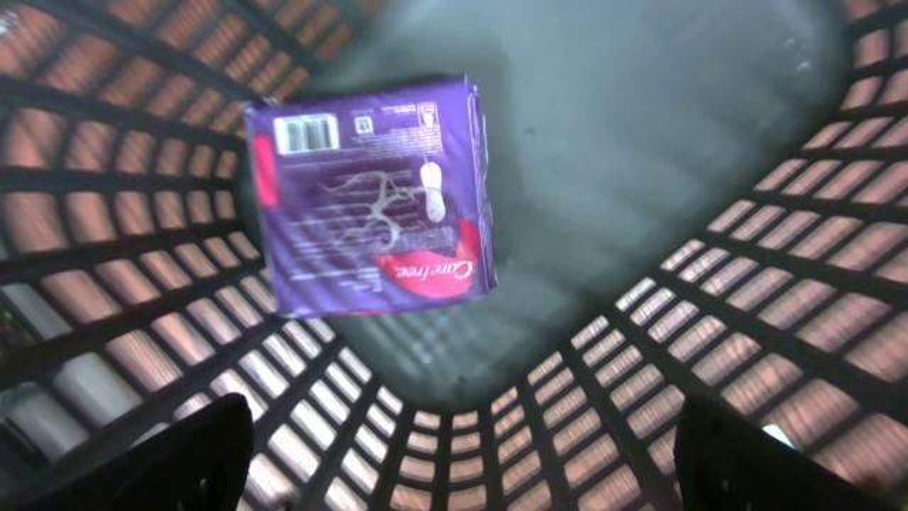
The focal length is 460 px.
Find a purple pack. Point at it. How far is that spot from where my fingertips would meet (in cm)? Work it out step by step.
Where the fingertips would meet: pixel (451, 419), depth ≈ 9.5 cm
Purple pack: pixel (371, 161), depth ≈ 24.3 cm
Ahead = object depth - fingertip depth = 24.3 - 9.5 = 14.8 cm
Right of the fingertips ≈ -4.4 cm
Down from the fingertips ≈ -8.4 cm
Total distance = √(ahead² + right² + down²) = √(14.8² + (-4.4)² + (-8.4)²) = 17.6 cm
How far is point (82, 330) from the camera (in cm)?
16.4
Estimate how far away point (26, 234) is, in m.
0.162
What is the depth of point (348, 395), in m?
0.260
